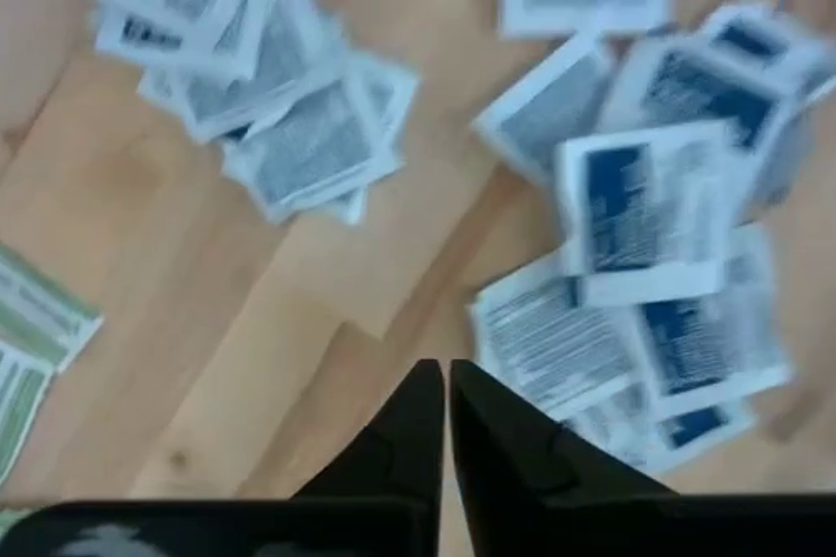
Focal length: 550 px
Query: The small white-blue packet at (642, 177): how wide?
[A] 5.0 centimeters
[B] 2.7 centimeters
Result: [A] 5.0 centimeters
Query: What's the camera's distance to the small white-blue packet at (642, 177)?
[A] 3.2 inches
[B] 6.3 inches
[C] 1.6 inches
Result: [B] 6.3 inches
